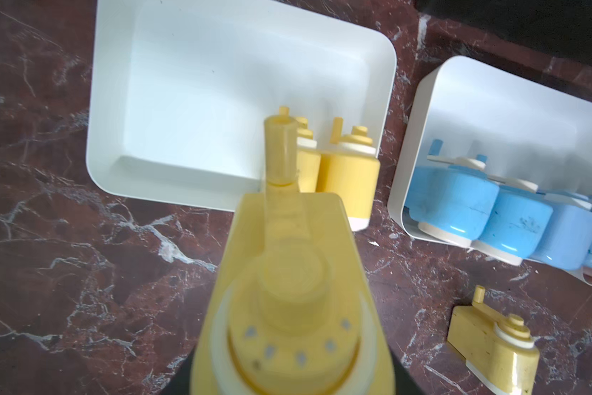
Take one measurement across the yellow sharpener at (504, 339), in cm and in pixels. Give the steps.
Actual size ≈ 8.7 cm
Edge pixels: (472, 372), (523, 321)
Size in pixels = √((523 - 472)² + (372 - 321)²) = 72 px
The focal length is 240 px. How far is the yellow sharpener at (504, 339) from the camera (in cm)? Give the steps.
Depth = focal length × actual size / size in pixels = 240 × 8.7 / 72 = 29.0 cm
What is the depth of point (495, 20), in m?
0.261
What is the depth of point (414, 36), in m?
0.280
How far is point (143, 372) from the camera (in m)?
0.286
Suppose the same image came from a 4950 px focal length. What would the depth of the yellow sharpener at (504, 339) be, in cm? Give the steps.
Depth = focal length × actual size / size in pixels = 4950 × 8.7 / 72 = 598.1 cm
